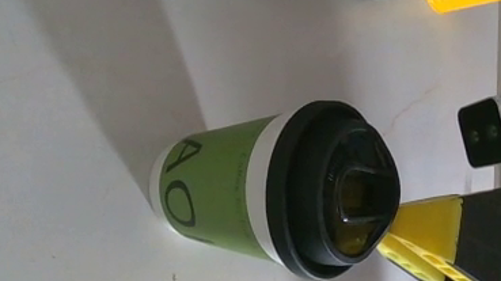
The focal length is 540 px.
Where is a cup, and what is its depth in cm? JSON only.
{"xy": [296, 190], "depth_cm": 23.5}
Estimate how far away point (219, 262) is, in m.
0.358
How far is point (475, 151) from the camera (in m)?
0.346
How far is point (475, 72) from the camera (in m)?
0.683
